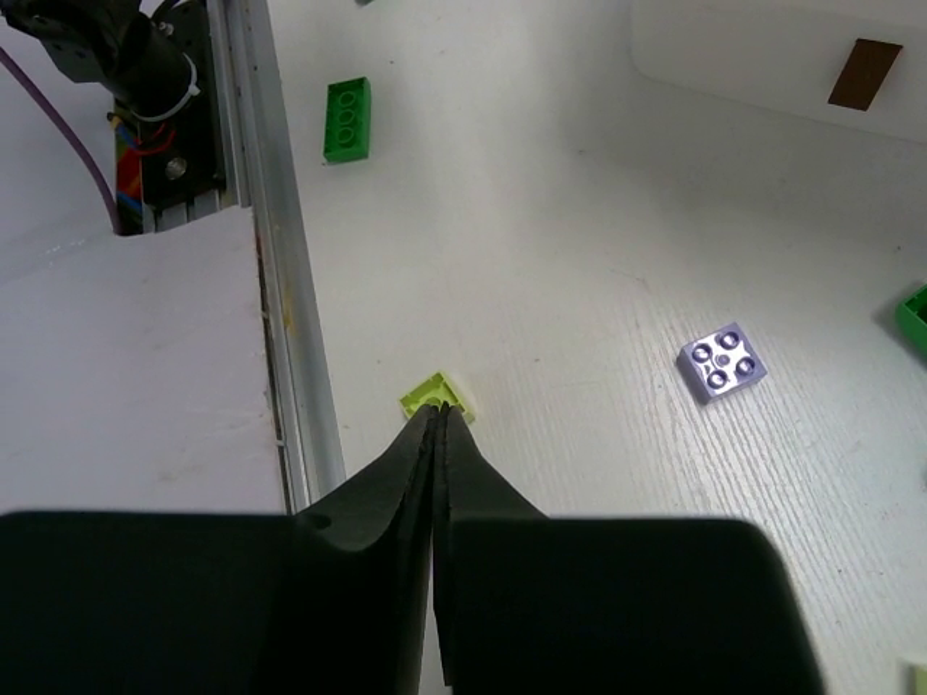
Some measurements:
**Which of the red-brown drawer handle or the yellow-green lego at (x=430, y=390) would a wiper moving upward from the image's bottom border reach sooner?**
the yellow-green lego

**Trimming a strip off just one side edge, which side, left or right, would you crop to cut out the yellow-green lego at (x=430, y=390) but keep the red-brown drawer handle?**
left

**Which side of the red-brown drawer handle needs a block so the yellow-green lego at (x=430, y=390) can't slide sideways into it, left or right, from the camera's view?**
left

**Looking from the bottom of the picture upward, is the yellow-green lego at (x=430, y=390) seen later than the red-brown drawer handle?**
no

